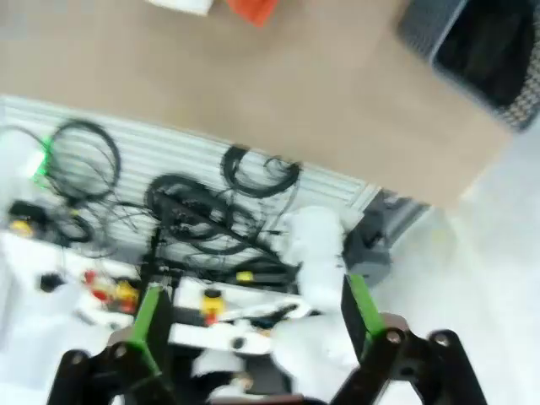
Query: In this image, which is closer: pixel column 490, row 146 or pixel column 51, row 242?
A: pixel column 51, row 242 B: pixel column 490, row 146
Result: B: pixel column 490, row 146
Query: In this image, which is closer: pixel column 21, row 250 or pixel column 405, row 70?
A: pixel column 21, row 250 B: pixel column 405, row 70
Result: B: pixel column 405, row 70
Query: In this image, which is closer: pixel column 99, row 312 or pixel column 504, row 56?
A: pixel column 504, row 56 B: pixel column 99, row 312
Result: A: pixel column 504, row 56
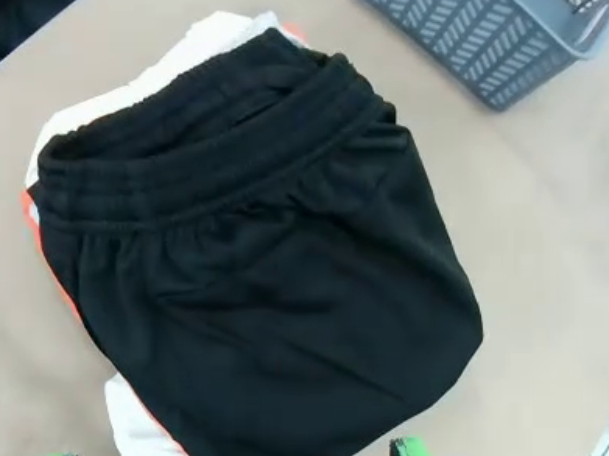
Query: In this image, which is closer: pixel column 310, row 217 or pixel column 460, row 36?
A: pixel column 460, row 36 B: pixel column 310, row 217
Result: B: pixel column 310, row 217
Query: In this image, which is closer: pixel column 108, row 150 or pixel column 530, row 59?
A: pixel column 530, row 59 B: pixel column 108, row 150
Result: B: pixel column 108, row 150
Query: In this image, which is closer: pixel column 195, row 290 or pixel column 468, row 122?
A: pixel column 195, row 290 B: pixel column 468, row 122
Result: A: pixel column 195, row 290
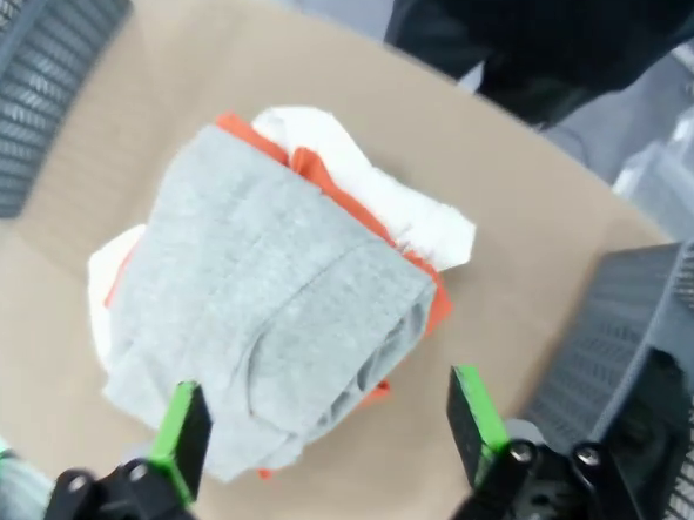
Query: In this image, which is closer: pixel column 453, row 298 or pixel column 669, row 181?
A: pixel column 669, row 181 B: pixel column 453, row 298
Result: B: pixel column 453, row 298
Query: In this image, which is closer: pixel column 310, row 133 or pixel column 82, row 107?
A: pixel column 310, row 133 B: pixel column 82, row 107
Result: A: pixel column 310, row 133
